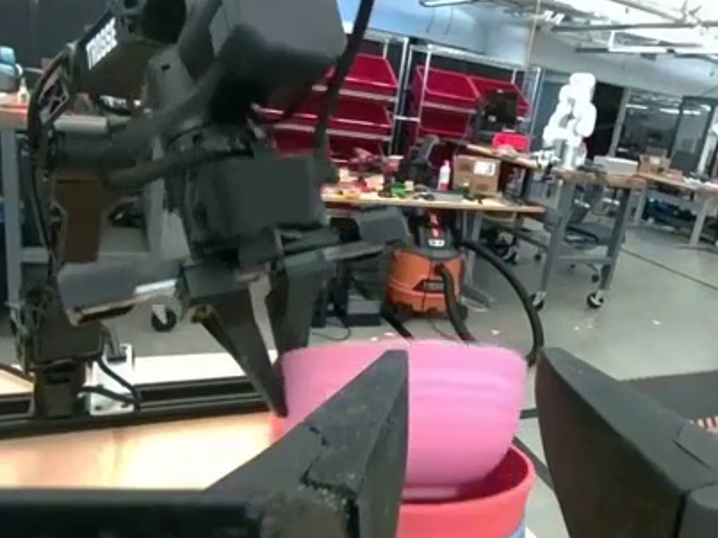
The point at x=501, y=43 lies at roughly 565.7 centimeters from the camera.
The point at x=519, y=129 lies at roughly 489.3 centimeters from the camera.
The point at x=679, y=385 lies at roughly 295.3 centimeters from the camera.
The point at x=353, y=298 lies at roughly 329.0 centimeters from the camera.
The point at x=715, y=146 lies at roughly 572.9 centimeters from the camera.
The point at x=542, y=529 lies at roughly 183.6 centimeters from the camera.
